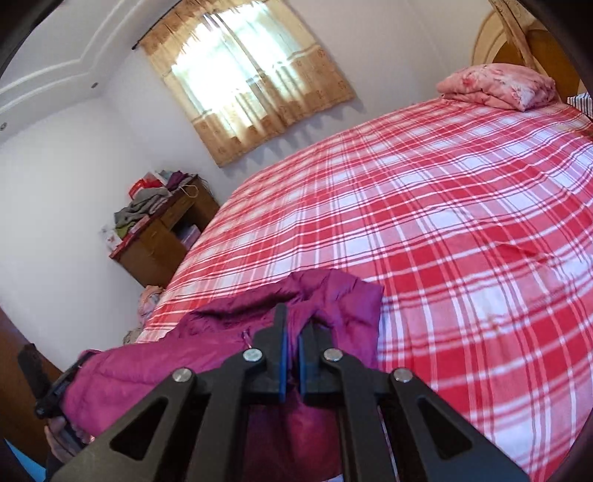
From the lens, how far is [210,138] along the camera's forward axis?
1.928m

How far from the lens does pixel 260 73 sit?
145.8cm

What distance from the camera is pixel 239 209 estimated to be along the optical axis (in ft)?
3.044

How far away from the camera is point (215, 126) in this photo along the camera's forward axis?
6.037 feet

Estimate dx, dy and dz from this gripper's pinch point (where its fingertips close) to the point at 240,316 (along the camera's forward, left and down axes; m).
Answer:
(0.229, 0.080, 0.067)

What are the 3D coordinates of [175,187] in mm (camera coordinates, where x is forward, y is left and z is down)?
(2004, 1138, -662)

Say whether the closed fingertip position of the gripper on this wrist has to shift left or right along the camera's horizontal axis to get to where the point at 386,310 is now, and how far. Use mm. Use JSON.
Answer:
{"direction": "right", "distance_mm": 120}

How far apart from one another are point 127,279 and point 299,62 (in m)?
2.473

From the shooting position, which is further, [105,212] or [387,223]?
[105,212]

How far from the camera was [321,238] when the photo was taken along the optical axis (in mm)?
446

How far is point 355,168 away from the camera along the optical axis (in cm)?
61.5

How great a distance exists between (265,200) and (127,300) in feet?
5.819

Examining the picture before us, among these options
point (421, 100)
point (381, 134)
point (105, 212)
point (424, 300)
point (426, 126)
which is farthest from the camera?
point (105, 212)

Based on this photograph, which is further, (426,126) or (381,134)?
(381,134)

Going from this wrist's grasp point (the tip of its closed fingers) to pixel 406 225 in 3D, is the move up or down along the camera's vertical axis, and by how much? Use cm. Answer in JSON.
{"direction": "up", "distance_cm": 8.3}

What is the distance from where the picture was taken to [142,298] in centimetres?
161.4

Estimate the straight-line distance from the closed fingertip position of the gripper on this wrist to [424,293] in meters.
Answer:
0.201

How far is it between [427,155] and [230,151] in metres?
1.947

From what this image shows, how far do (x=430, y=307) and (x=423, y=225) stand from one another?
152mm

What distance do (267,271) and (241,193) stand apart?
766 mm

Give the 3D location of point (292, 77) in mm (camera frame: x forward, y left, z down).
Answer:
(1474, -37, -1476)

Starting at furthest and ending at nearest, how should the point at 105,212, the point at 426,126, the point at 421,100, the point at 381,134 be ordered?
the point at 105,212
the point at 421,100
the point at 381,134
the point at 426,126

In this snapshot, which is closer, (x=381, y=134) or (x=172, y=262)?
(x=381, y=134)

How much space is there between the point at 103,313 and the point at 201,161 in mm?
1808

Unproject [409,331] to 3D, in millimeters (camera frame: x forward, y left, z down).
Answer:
(218, -137, 88)

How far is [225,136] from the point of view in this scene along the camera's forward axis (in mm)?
1903

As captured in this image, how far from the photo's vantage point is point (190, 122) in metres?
1.827
